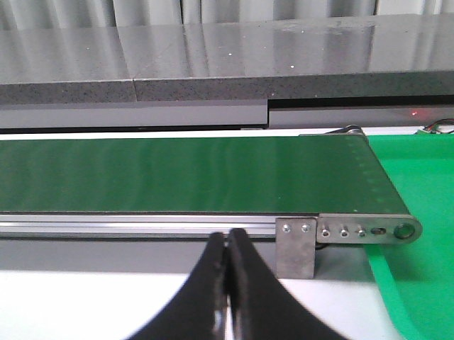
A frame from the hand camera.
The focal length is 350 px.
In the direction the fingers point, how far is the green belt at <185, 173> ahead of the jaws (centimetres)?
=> about 23 centimetres
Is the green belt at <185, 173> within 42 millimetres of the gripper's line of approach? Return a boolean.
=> false
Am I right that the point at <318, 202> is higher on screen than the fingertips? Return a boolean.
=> true
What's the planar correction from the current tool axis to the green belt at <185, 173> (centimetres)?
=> 4 centimetres to the left, 7 centimetres down
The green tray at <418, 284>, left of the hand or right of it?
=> right
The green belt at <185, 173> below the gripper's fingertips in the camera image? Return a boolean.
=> false
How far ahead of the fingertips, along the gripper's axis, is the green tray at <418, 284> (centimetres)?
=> about 15 centimetres
